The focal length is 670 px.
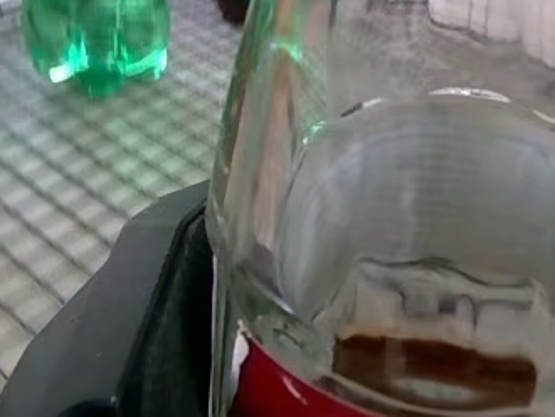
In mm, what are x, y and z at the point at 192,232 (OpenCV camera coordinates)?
(-9, 3, 75)

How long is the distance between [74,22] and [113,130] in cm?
4.7

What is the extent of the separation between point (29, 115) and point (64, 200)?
59 millimetres

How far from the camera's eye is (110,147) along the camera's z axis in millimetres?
270

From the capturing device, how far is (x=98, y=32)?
282 millimetres

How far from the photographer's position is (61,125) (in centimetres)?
28.1

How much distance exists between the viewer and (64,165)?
262 mm

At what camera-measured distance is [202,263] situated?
7.6cm

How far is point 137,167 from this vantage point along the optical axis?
26.2 cm

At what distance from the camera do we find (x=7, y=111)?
0.939 feet

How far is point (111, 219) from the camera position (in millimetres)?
240

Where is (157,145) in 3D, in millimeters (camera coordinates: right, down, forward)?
(-47, -26, 271)

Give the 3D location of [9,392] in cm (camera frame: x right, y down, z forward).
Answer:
(-2.4, 1.7, 6.5)

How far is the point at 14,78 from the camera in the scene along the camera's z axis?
30.4 cm
